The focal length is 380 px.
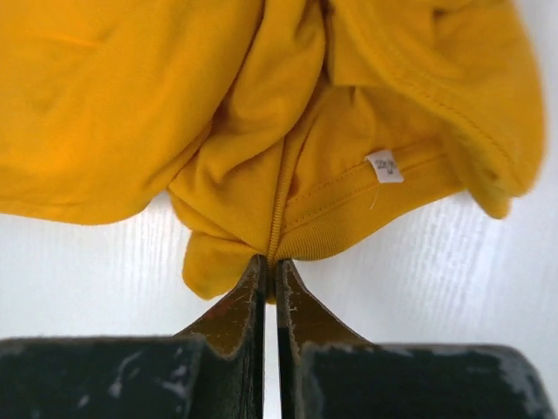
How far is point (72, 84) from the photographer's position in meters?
0.192

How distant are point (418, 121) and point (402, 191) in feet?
0.102

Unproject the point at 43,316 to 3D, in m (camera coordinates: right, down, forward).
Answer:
(-0.148, 0.067, 0.235)

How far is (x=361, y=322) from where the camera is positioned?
19.3cm

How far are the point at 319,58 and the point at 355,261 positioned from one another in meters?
0.097

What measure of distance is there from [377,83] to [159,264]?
0.149m

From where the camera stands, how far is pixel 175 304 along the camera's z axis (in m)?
0.215

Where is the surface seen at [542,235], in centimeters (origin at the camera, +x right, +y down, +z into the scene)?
(12.2, 1.2, 17.1)

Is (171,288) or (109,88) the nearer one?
(109,88)

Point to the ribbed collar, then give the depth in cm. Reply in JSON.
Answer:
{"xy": [368, 210], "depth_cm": 16.9}

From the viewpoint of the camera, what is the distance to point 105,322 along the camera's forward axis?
8.91 inches

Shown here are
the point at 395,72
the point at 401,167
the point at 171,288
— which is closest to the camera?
the point at 395,72

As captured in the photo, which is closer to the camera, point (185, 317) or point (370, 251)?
point (370, 251)

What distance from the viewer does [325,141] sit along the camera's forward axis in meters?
0.170

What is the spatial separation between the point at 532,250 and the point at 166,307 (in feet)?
0.627

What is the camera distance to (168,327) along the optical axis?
218 millimetres

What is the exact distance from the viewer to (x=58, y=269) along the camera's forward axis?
22.8cm

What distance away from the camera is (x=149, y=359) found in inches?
1.30
